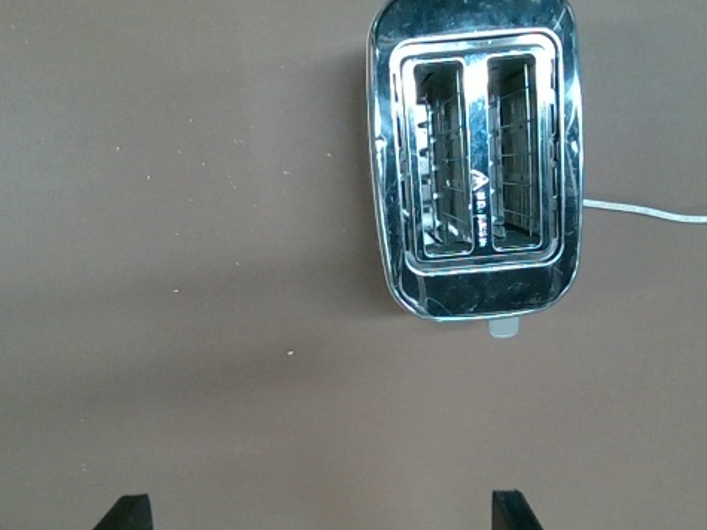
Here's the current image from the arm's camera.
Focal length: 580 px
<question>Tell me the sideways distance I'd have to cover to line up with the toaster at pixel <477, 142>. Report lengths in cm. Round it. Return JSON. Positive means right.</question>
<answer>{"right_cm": 10}</answer>
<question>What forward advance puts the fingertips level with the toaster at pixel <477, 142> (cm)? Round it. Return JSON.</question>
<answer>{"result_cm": 27}</answer>
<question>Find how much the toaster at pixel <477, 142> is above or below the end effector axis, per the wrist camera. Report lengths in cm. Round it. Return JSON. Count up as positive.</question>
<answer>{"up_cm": 14}</answer>
